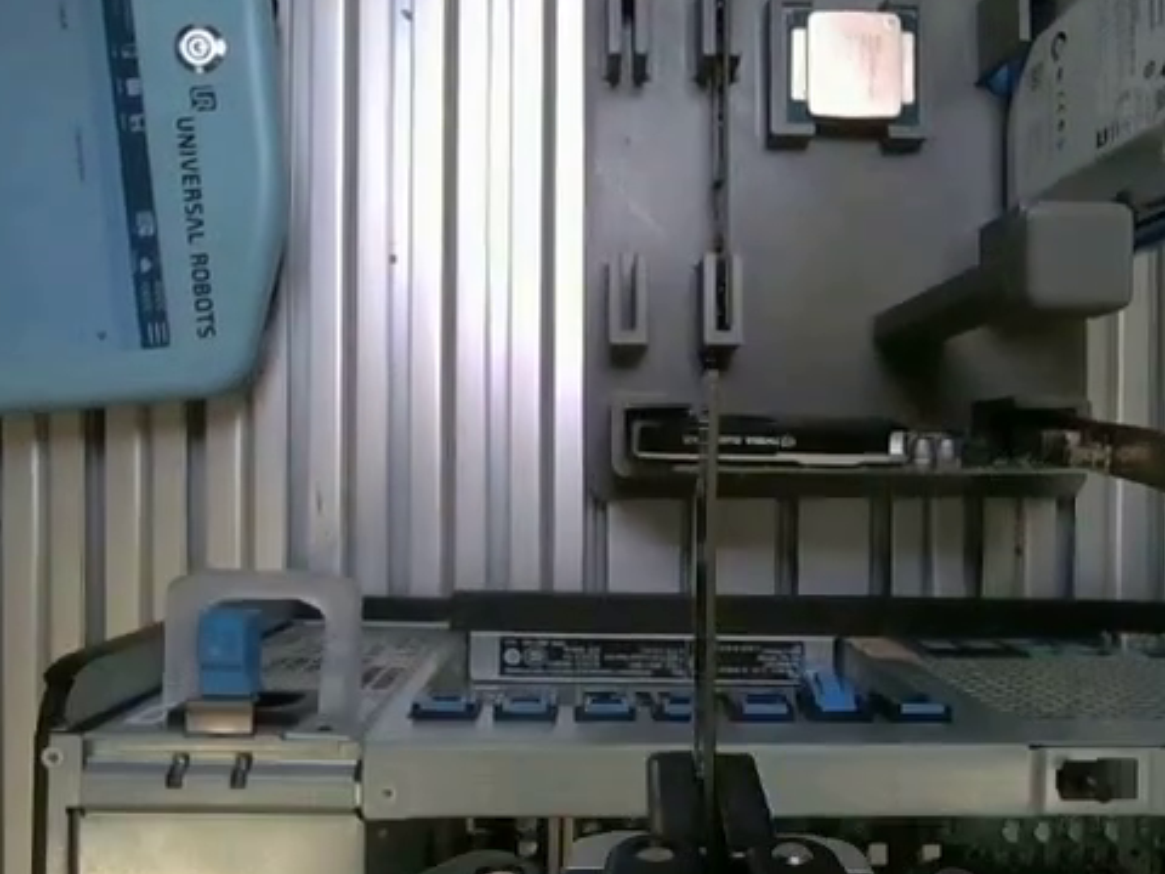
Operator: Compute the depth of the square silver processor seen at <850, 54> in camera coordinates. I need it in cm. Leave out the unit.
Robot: 37.1
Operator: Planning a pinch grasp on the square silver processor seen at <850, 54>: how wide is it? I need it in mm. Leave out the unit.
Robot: 49
